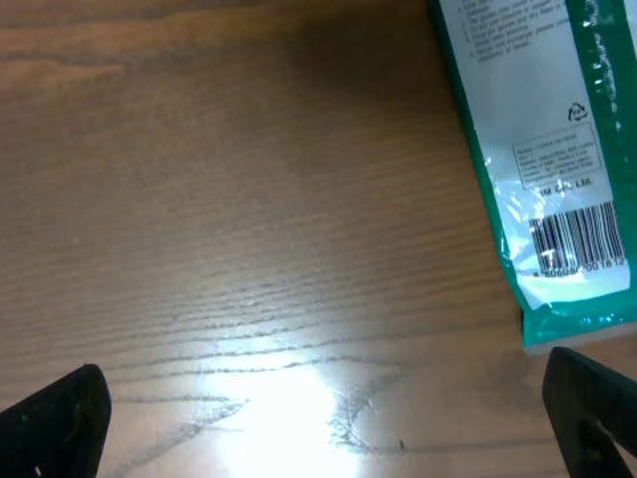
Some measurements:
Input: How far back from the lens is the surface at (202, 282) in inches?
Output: 8.8 inches
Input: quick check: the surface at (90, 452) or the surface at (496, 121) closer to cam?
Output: the surface at (90, 452)
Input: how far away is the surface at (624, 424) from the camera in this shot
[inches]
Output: 2.8 inches
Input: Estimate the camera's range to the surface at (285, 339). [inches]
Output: 9.0 inches
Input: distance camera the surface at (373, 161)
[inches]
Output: 8.5 inches
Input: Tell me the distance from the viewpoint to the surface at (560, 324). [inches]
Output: 8.6 inches
